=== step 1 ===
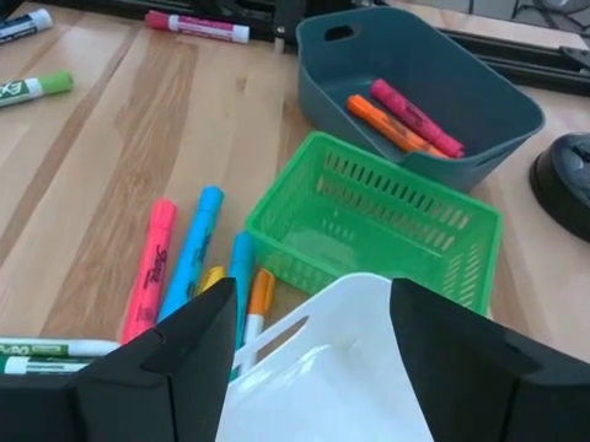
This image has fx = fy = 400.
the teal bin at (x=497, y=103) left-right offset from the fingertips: right: 18.3 centimetres
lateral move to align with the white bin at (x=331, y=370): right: 2.4 centimetres
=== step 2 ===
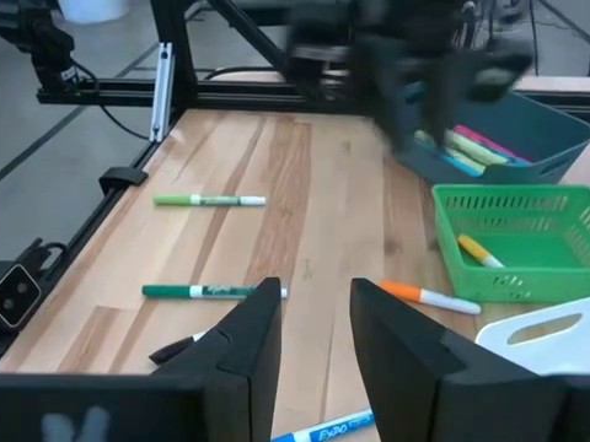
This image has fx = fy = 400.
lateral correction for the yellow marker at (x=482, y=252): right
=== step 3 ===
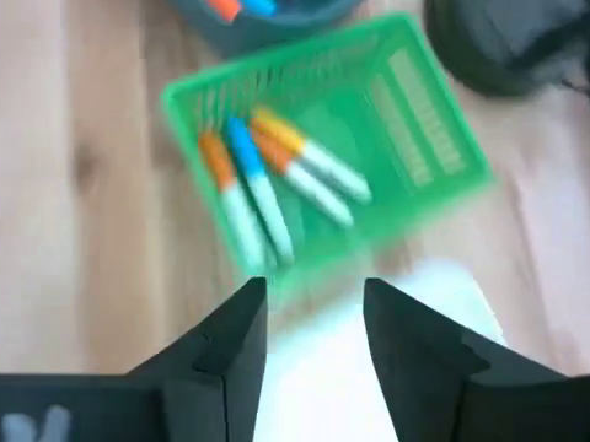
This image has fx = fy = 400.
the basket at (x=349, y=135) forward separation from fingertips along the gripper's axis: 17.3 centimetres
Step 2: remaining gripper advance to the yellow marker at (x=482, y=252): 25.5 centimetres
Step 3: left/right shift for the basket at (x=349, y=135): right: 3.7 centimetres
